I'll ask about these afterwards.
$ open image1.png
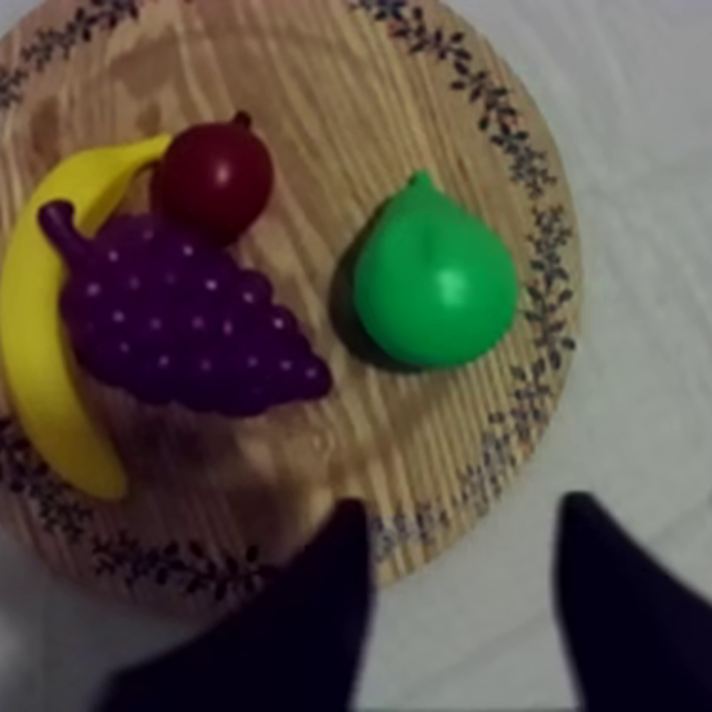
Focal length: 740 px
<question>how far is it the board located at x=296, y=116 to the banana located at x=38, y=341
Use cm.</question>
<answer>16.4 centimeters</answer>
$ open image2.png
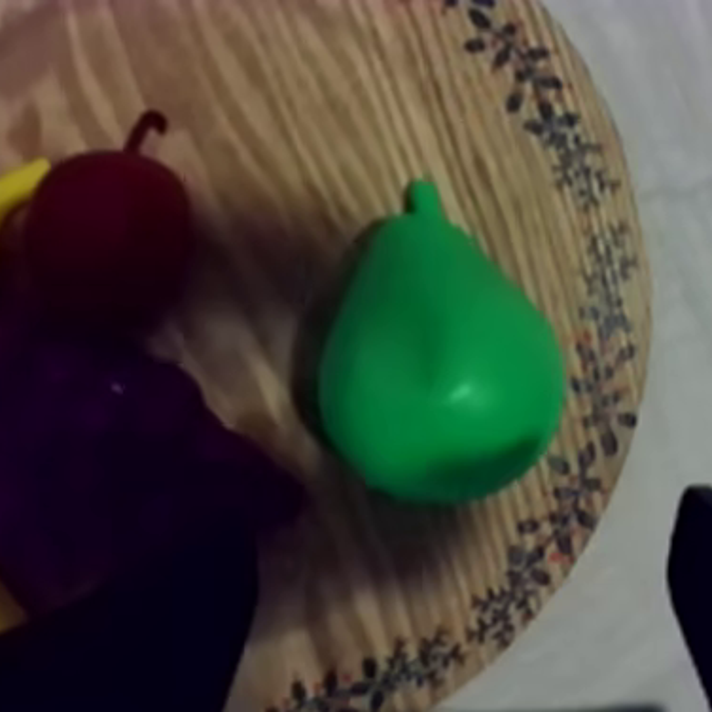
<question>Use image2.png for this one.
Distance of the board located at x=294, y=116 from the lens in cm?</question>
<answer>22.9 centimeters</answer>
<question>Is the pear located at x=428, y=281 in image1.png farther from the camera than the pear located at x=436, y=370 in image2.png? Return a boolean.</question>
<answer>true</answer>
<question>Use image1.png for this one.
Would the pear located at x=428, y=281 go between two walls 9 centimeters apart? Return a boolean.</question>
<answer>true</answer>
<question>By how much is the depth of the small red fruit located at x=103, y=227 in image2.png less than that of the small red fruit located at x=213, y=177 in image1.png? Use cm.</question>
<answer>10.4 centimeters</answer>
